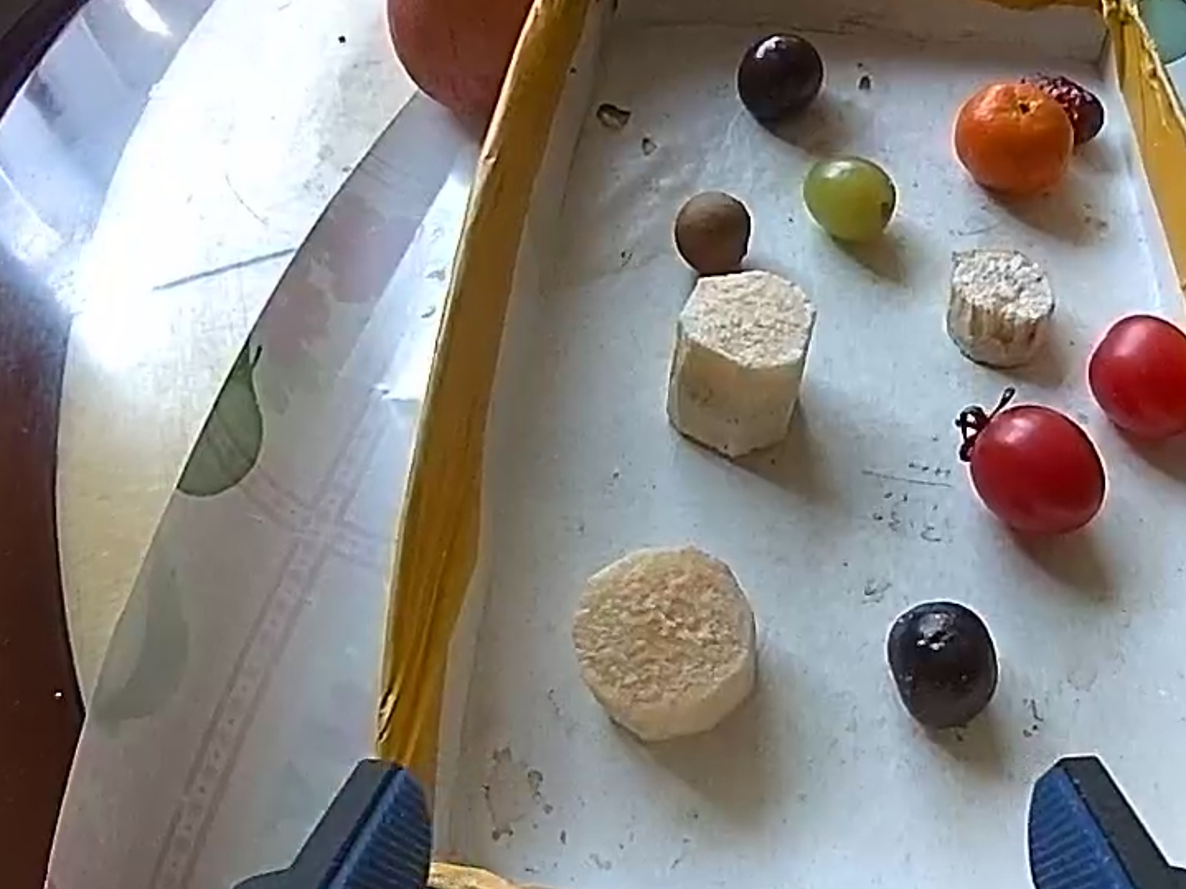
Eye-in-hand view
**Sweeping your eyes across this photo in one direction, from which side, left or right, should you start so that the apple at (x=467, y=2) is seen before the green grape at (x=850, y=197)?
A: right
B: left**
B

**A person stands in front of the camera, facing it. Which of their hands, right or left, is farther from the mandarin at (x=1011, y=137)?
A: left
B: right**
B

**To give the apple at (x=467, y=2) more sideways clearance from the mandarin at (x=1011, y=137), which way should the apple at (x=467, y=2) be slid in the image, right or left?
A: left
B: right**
A

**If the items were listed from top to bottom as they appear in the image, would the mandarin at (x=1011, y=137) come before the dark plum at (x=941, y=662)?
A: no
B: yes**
B

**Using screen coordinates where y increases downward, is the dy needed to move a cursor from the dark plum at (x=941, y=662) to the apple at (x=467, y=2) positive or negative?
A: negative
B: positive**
A

